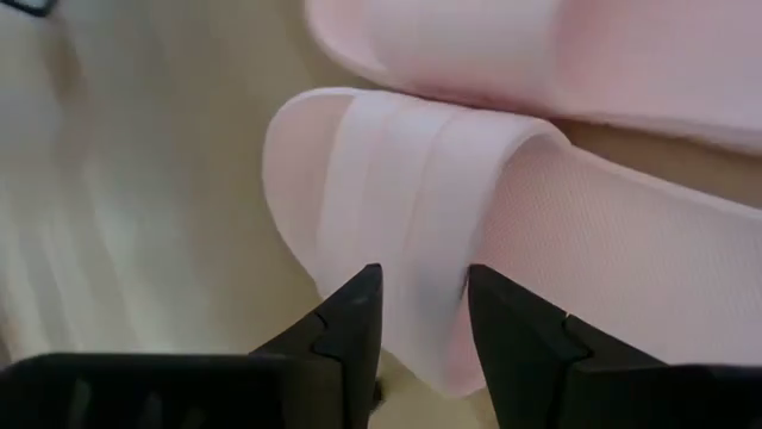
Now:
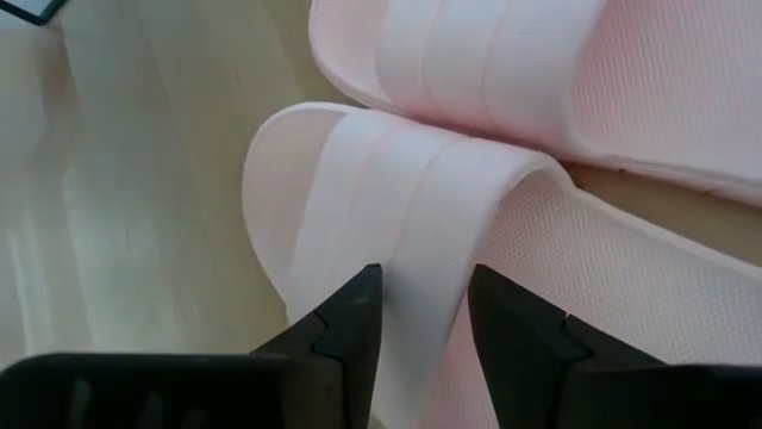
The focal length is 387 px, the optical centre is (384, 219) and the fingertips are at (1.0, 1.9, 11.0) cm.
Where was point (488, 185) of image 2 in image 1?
[487, 158]
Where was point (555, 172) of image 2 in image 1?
[551, 135]
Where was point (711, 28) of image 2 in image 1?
out of view
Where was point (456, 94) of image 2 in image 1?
[450, 65]
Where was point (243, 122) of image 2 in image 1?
[253, 106]
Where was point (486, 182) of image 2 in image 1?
[485, 156]
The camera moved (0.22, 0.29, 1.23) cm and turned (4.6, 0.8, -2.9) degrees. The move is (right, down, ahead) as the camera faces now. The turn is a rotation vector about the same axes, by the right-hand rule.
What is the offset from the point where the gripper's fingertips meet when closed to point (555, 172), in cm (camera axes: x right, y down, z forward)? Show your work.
Same point in image 1: (551, 135)
Lens distortion: small
With the camera's turn undone = (551, 135) rotated by (-4.6, -0.8, 2.9) degrees = (546, 176)
Shift in x = 546 − 555 = -9 px, too small to triangulate
Depth ≈ 12.6 cm
Right of the camera = (x − centre x) × depth / focal length = (555 − 384) × 12.6 / 387 = 5.6 cm
Down from the camera = (y − centre y) × depth / focal length = (172 − 219) × 12.6 / 387 = -1.5 cm
Offset = (right, down, depth) − fingertips = (5.6, -1.5, 12.6) − (1.0, 1.9, 11.0) = (4.6, -3.4, 1.6) cm
Is that point where the fingertips would close? no
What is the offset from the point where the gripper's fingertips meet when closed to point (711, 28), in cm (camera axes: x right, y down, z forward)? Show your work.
Same point in image 1: out of view, so can't triangulate
Depth ≈ 11.6 cm
Right of the camera = (x − centre x) × depth / focal length = (711 − 384) × 11.6 / 387 = 9.8 cm
Down from the camera = (y − centre y) × depth / focal length = (28 − 219) × 11.6 / 387 = -5.7 cm
Offset = (right, down, depth) − fingertips = (9.8, -5.7, 11.6) − (1.0, 1.9, 11.0) = (8.8, -7.6, 0.6) cm
Is that point where the fingertips would close? no
